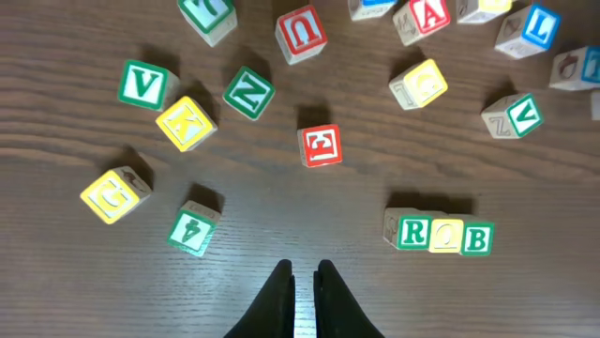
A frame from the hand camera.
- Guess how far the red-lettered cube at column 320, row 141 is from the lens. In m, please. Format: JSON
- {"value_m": 0.240}
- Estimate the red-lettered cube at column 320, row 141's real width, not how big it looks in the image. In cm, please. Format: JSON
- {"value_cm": 3.2}
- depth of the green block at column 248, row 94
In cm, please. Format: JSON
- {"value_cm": 22.8}
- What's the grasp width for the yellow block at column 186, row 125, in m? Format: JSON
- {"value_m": 0.031}
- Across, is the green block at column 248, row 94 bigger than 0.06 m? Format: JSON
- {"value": false}
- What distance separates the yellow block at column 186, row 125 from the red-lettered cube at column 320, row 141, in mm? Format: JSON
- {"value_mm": 101}
